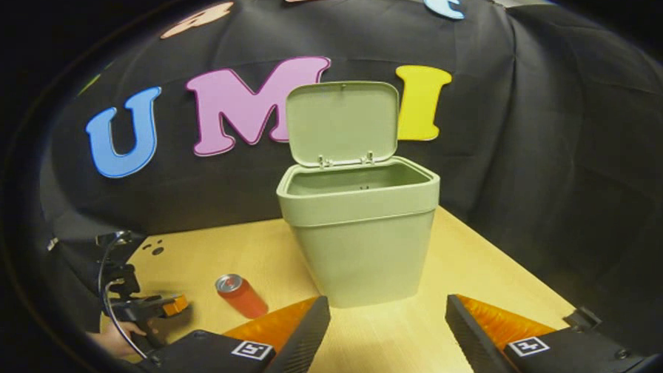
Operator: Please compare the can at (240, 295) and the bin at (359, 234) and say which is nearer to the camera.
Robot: The bin.
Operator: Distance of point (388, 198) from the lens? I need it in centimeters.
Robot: 27.1 centimeters.
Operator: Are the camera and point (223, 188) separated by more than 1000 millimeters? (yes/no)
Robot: No.
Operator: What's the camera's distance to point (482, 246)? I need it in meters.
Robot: 0.507 meters.
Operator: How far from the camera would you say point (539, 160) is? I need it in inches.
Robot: 22.5 inches.
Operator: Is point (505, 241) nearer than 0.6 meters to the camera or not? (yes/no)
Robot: No.
